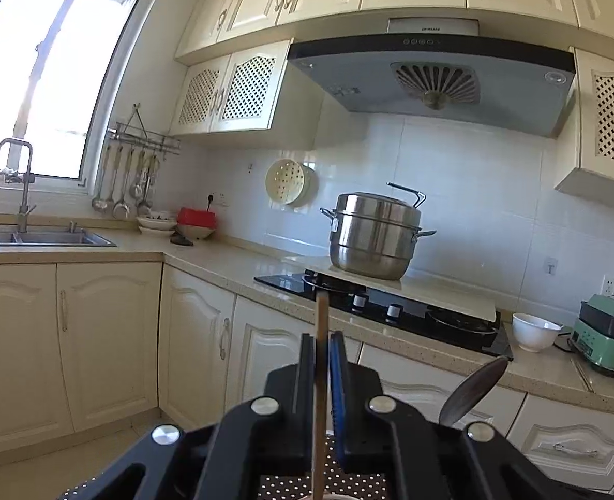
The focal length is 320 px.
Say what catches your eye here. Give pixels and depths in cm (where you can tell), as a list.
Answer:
- sink (15, 237)
- black hob (392, 310): 85.0 cm
- steel pot (374, 234): 94.0 cm
- wooden chopstick (319, 413)
- dotted tablecloth (286, 490): 30.2 cm
- white bowl (535, 330): 68.3 cm

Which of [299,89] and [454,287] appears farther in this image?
[299,89]

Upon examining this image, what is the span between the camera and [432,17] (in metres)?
0.812

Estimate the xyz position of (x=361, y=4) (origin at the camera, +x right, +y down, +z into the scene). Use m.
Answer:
(0.187, -0.894, 0.893)

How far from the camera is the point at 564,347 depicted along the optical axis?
747 millimetres

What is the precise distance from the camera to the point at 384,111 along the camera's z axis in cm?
129.7

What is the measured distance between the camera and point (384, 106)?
124.9cm

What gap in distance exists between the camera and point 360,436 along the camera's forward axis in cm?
6.7

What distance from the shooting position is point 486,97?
0.878m

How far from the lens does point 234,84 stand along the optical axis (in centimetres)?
136.4

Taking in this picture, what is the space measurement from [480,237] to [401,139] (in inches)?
21.18

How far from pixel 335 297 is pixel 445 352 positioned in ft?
1.263

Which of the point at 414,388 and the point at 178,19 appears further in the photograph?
the point at 178,19

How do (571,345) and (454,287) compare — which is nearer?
(571,345)

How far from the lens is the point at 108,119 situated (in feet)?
4.276

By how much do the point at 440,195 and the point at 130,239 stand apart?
4.403 feet

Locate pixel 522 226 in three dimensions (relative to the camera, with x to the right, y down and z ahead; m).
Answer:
(0.841, -0.102, 1.040)

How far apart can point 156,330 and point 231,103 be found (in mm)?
1069
